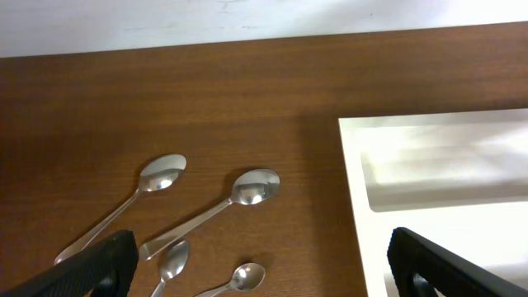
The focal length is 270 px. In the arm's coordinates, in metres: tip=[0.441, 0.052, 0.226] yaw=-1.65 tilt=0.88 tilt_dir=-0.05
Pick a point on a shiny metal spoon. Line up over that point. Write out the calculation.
Shiny metal spoon: pixel (162, 172)
Going straight down, the gripper lands at: (268, 261)
Offset right in the picture ≈ -0.138 m
Offset up in the picture ≈ 0.104 m
Picture right, in the arm's axes = (cos(yaw), sin(yaw)) = (cos(-1.65), sin(-1.65)) = (-0.079, -0.997)
Picture up, in the arm's axes = (-sin(yaw), cos(yaw)) = (0.997, -0.079)
Move = offset right × picture right + offset up × picture up = -0.138 × (-0.079, -0.997) + 0.104 × (0.997, -0.079) = (0.115, 0.129) m
New position = tip + move = (0.441, 0.052) + (0.115, 0.129) = (0.556, 0.181) m
Distance to move = √(0.115² + 0.129²) = 0.173 m
Already lined up (within 0.02 m)? 0.173 ≥ 0.02, so no
